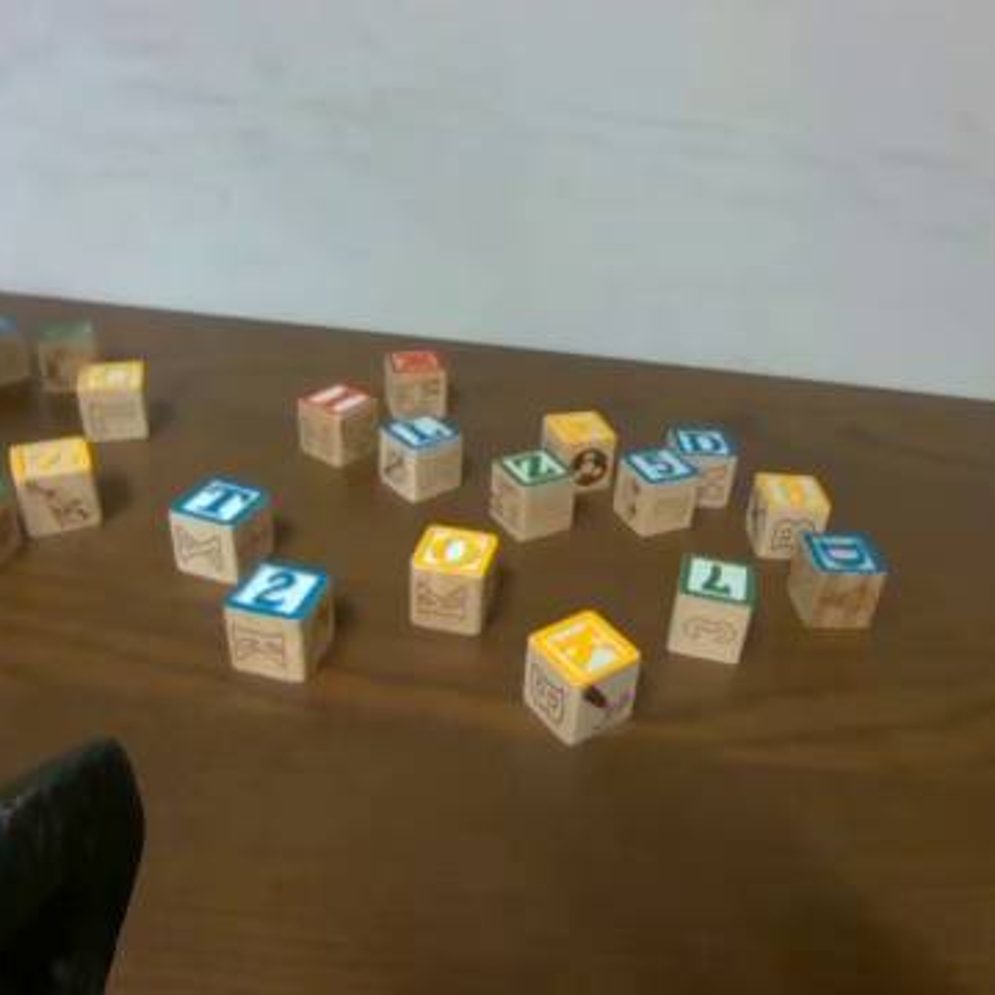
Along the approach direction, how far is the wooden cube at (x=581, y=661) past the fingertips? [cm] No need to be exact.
Looks like 19 cm.

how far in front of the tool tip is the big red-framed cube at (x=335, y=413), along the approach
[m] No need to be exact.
About 0.35 m, forward only.

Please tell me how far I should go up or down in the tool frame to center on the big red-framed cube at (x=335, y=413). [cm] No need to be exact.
Go 8 cm down.

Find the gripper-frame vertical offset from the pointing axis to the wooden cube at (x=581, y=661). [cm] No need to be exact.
Move 11 cm down.

